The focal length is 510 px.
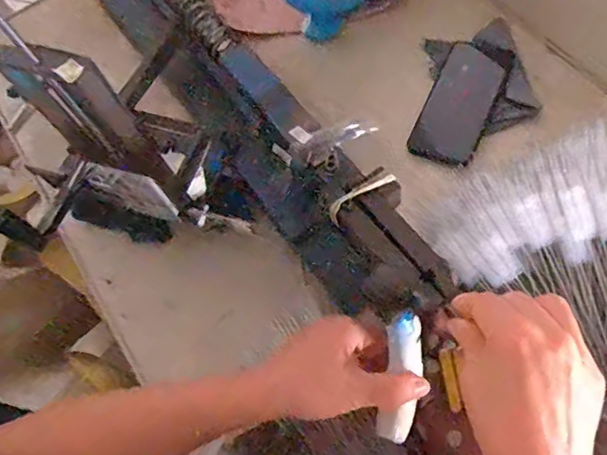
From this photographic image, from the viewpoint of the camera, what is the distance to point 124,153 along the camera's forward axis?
483 millimetres

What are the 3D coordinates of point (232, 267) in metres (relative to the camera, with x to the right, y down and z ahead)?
(-0.077, 0.044, 0.575)

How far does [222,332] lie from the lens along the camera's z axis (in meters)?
0.559

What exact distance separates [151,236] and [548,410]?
449 millimetres

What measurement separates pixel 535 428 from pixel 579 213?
0.204 metres

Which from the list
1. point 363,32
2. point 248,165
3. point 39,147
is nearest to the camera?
point 248,165

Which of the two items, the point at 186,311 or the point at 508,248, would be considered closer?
the point at 508,248

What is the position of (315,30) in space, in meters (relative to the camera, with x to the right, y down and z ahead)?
(0.016, -0.262, 0.684)

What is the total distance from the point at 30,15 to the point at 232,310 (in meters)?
0.570

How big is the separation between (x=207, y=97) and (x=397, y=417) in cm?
33.3

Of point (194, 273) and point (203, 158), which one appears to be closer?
point (203, 158)

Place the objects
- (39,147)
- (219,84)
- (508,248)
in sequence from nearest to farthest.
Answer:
(508,248) < (219,84) < (39,147)

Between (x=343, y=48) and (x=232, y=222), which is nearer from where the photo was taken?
(x=232, y=222)

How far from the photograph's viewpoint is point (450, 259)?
17.43 inches

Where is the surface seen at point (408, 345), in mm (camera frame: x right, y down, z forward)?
(75, 85, 361)

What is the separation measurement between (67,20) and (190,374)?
59.3 cm

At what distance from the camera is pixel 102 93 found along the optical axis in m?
0.413

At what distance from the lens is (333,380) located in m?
0.351

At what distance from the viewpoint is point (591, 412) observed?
265 mm

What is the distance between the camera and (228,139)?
0.516 m

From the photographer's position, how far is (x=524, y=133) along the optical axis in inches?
22.44

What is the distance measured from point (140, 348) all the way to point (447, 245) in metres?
0.327

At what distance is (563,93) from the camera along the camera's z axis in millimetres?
616
